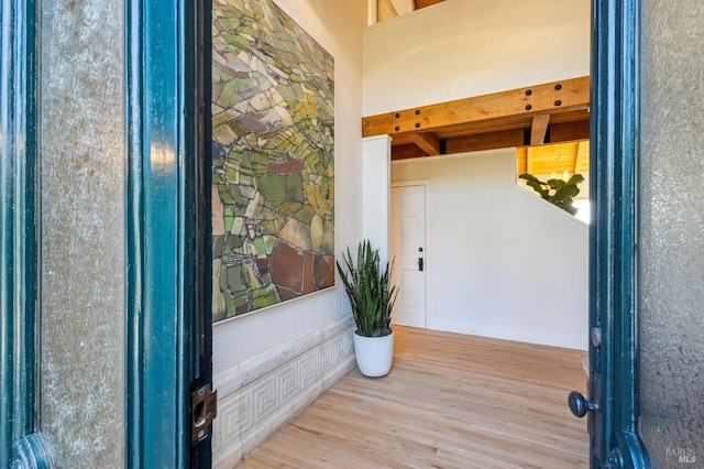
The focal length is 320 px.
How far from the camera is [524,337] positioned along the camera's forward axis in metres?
3.89

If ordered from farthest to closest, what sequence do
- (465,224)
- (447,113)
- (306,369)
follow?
(465,224) > (447,113) > (306,369)

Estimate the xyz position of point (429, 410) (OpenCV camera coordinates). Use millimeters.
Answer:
(577, 1306, 2416)

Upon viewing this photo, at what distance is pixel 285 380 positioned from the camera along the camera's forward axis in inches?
89.7

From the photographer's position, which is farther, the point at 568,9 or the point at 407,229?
the point at 407,229

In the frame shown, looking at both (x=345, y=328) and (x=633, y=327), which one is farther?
(x=345, y=328)

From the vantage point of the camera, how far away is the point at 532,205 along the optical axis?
386cm

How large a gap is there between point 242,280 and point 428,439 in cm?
155

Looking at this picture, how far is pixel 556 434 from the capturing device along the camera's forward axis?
6.96ft

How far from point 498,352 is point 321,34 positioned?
3611 mm

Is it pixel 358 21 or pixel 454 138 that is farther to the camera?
pixel 454 138

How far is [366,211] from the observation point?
3393 mm

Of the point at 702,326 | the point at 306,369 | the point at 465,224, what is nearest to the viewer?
the point at 702,326

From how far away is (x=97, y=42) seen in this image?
552 mm

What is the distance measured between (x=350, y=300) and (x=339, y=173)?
1.18 m

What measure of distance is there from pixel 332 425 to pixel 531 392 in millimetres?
1687

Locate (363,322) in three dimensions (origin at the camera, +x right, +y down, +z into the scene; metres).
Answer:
(0.10, 0.79, 2.92)

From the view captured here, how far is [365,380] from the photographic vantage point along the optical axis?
114 inches

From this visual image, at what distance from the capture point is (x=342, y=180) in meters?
3.06

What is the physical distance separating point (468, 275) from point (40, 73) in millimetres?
4247

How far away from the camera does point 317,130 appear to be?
2629 mm

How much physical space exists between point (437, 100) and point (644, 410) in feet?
9.84

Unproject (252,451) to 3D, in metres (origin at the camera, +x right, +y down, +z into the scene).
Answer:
(-0.60, 1.32, 1.97)
